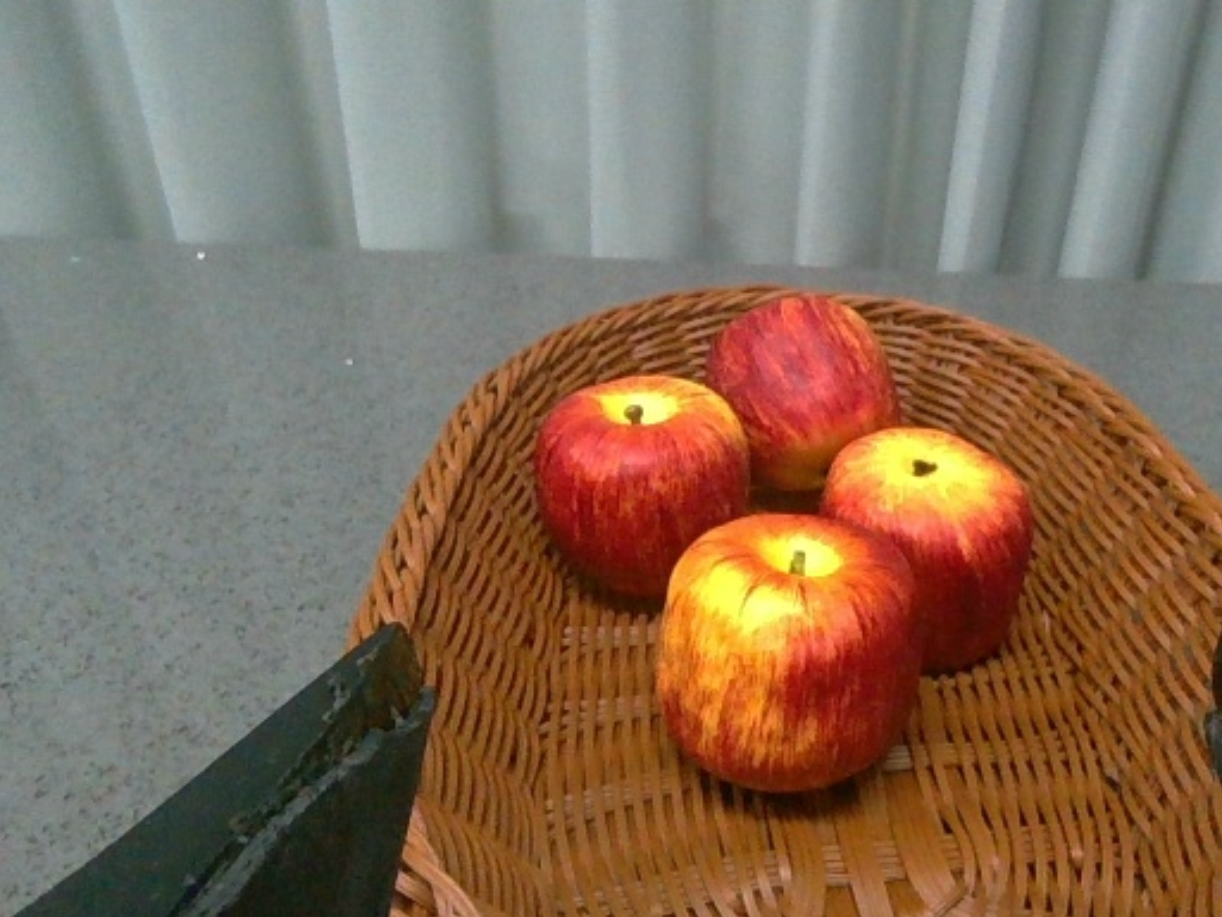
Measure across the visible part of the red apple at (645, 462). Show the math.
Actual size ~ 7.1 cm
Edge pixels: (561, 547), (714, 394)
Size in the image = sqrt((714 - 561)**2 + (547 - 394)**2) = 216 px
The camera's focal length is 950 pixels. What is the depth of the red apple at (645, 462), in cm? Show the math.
Distance = focal length * actual size / size in the image = 950 * 7.1 / 216 = 31.2 cm
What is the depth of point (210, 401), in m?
0.47
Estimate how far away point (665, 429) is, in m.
0.30
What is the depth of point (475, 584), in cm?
27.9
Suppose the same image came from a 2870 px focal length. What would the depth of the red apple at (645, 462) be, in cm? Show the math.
Distance = focal length * actual size / size in the image = 2870 * 7.1 / 216 = 94.3 cm
